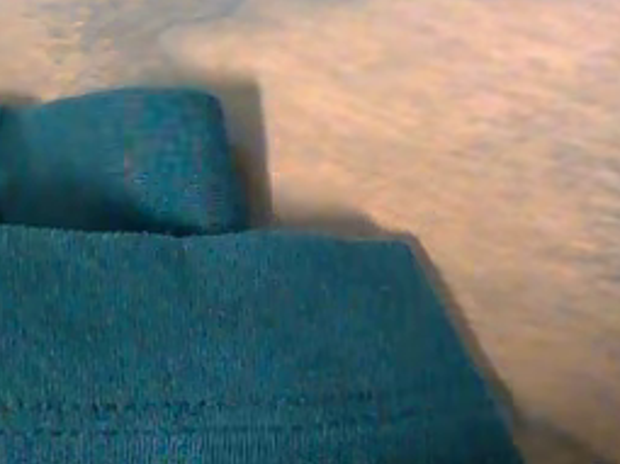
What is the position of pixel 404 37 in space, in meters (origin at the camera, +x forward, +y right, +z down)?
(0.120, 0.014, -0.029)

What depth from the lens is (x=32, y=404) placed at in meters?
0.106

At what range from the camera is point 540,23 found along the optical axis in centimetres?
11.6

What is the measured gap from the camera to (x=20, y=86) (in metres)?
0.134

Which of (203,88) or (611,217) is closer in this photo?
(611,217)

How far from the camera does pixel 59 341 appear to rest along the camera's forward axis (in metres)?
0.108

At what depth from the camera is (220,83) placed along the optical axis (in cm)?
12.5

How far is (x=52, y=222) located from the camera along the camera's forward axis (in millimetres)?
120

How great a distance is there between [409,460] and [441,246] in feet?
0.096

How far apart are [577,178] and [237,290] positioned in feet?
0.157

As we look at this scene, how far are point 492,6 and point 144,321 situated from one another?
0.067m

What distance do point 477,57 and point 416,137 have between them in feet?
0.048

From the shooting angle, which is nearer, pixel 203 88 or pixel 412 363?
pixel 412 363

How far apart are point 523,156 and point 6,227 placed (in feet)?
0.242

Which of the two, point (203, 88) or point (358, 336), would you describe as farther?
point (203, 88)

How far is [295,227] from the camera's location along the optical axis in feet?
0.375

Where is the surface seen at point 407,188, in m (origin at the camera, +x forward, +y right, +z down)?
(0.112, 0.014, -0.006)

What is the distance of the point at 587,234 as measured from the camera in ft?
0.343

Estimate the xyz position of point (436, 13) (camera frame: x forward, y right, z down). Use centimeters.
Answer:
(12.0, 1.8, -3.2)

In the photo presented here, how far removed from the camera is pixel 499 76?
11.5 cm

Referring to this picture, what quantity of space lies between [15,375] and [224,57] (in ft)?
0.190
